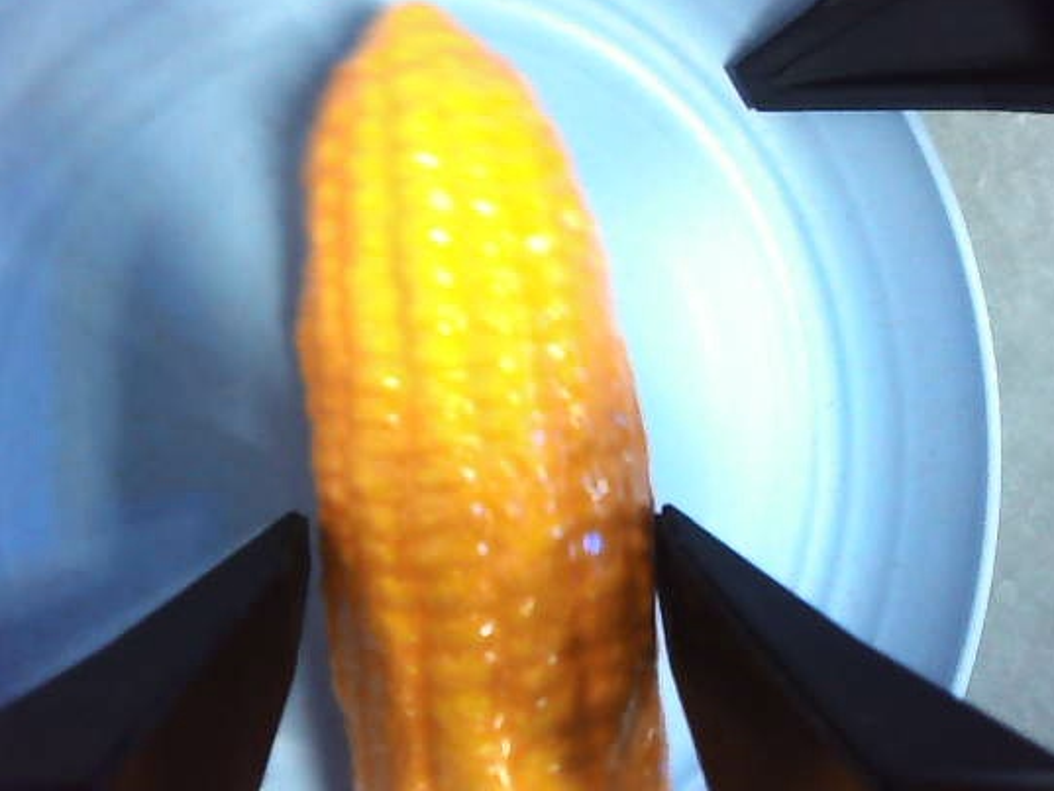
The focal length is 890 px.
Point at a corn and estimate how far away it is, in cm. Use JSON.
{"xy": [479, 452], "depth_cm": 10.5}
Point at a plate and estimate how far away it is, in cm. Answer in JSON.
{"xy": [97, 36], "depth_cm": 12.9}
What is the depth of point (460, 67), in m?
0.124
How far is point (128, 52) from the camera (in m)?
0.134
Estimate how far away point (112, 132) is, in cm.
13.7
